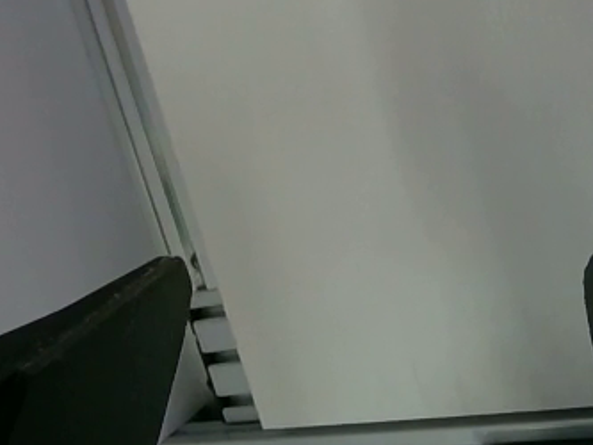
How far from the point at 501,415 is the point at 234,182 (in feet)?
0.599

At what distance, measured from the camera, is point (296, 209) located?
0.363 m

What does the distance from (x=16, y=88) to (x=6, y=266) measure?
0.327 ft

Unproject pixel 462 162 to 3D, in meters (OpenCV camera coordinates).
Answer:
(0.076, -0.027, 0.314)

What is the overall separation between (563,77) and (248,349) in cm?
22.7

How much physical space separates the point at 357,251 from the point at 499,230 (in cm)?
7.5

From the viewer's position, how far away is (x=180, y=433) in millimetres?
460

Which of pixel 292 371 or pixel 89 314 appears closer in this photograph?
pixel 89 314

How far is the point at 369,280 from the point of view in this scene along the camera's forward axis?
354mm

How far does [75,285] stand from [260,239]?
117 millimetres

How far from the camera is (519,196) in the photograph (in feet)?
1.002

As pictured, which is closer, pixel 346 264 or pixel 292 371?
pixel 346 264

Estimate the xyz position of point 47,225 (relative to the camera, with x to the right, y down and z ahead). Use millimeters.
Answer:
(-139, 1, 409)

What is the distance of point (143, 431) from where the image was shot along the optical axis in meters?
0.129

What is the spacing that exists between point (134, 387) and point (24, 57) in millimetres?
335

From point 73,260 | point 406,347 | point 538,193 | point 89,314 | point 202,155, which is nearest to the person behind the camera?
point 89,314

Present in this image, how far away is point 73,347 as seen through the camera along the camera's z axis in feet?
0.335

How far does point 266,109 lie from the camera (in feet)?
1.166

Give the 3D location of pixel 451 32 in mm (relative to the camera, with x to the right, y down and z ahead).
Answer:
(69, -84, 299)

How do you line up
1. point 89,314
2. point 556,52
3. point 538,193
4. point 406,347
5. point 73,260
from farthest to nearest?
point 73,260, point 406,347, point 538,193, point 556,52, point 89,314

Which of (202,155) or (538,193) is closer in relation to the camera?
(538,193)

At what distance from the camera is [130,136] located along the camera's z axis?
427mm

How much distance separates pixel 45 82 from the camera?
419 mm
